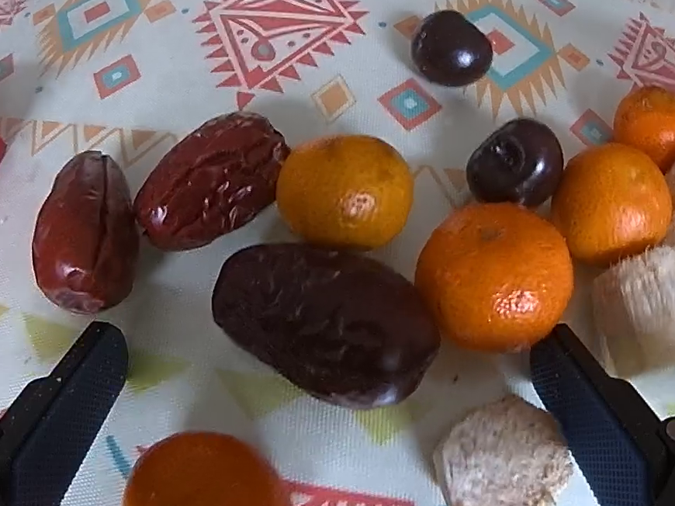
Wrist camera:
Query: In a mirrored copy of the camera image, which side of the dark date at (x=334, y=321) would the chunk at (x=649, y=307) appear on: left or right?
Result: left
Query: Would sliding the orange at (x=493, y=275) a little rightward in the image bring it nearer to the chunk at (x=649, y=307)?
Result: yes
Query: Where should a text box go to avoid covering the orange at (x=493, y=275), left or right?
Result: left
